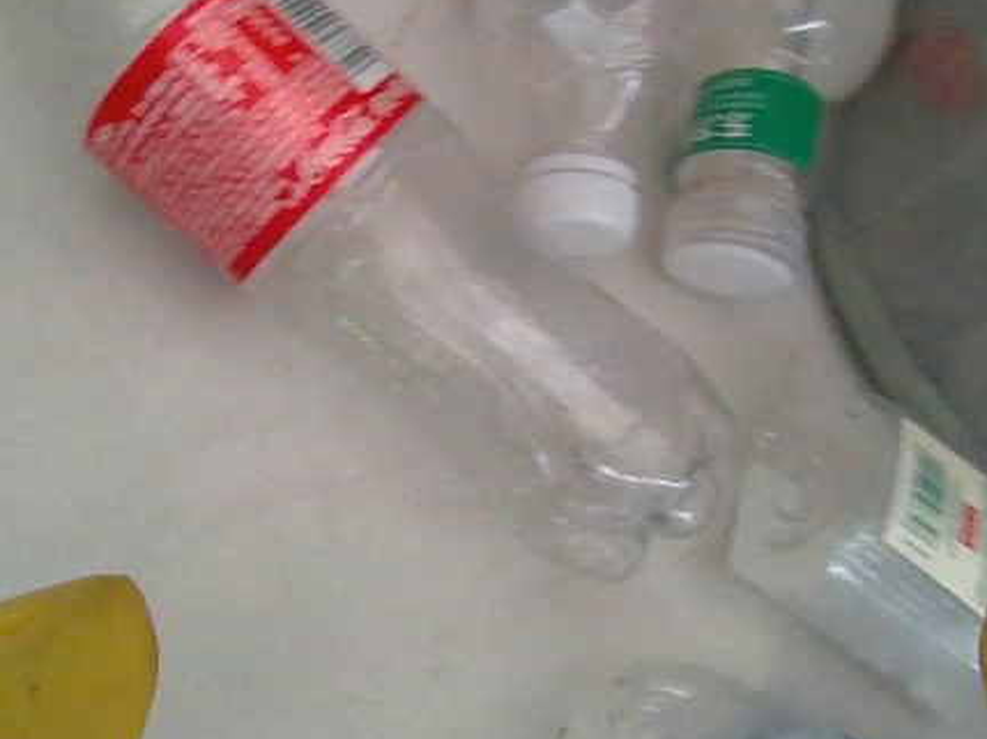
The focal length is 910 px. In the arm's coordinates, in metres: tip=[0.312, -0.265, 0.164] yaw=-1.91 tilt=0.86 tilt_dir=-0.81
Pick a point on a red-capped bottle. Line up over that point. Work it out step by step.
Red-capped bottle: pixel (346, 173)
Spot straight below the gripper: (286, 590)
Gap right in the image ~ -0.005 m, after correcting for the viewing angle (in raw pixels, the point is right of the landing spot)
Gap up in the image ~ 0.083 m
Image right, in the arm's axes = (cos(yaw), sin(yaw)) = (cos(-1.91), sin(-1.91)) = (-0.333, -0.943)
Image up, in the arm's axes = (-sin(yaw), cos(yaw)) = (0.943, -0.333)
Move = gap right * image right + gap up * image up = -0.005 * (-0.333, -0.943) + 0.083 * (0.943, -0.333) = (0.080, -0.023) m
New position = tip + move = (0.312, -0.265) + (0.080, -0.023) = (0.392, -0.288) m
Distance to move = sqrt(0.080**2 + (-0.023)**2) = 0.083 m
Lined up before moving (within 0.02 m)? 0.083 >= 0.02, so no
